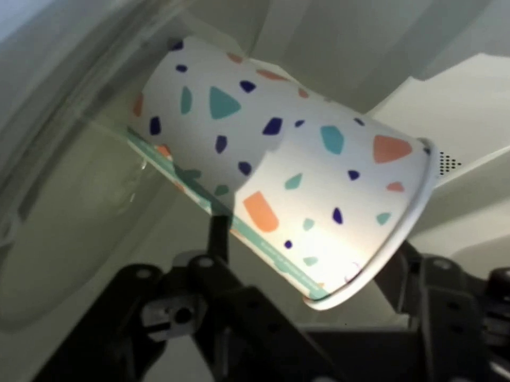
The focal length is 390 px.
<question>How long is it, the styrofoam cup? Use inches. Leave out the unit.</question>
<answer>4.6</answer>
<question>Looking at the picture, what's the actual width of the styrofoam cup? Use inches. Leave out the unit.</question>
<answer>2.6</answer>
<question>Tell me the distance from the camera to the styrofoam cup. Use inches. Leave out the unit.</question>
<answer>5.6</answer>
